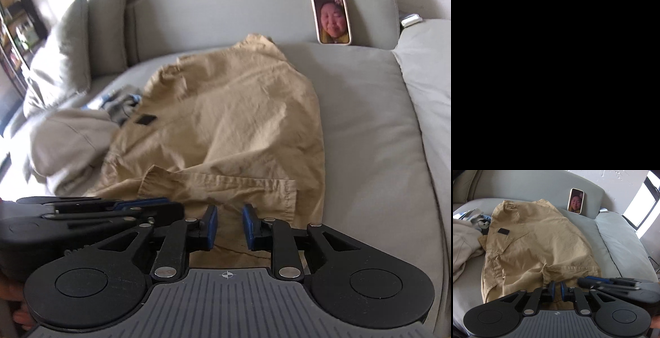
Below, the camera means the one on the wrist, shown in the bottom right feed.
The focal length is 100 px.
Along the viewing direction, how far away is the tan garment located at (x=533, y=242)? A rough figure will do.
Roughly 21 cm
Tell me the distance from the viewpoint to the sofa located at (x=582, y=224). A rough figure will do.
Roughly 42 cm
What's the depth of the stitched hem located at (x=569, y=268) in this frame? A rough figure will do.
Roughly 17 cm
